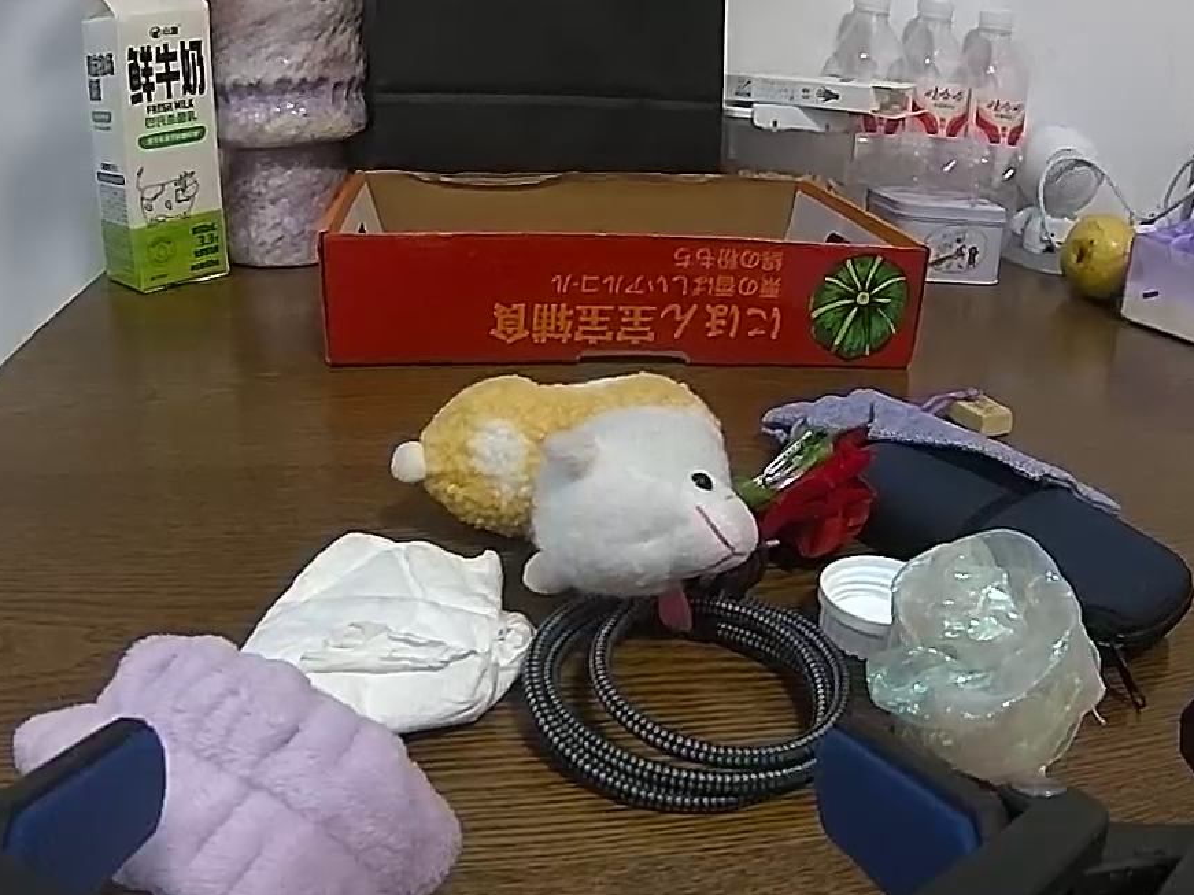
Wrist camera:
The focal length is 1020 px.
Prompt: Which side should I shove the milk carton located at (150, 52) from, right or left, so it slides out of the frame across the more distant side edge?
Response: Left

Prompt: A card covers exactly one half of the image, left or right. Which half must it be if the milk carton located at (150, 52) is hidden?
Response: Left

